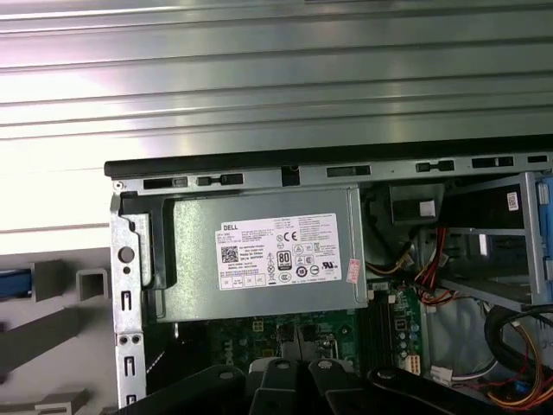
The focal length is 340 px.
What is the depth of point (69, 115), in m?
0.37
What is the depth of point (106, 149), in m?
0.37
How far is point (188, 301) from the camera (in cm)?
21.3
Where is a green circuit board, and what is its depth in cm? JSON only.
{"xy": [244, 341], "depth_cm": 34.4}
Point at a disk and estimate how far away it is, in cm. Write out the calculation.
Location: (13, 284)
Edges: (16, 270), (16, 297)
Size in pixels = 297 − 270 = 27 px
True size ≈ 2.5 cm
Distance = focal length × true size / size in pixels = 340 × 2.5 / 27 = 31.5 cm
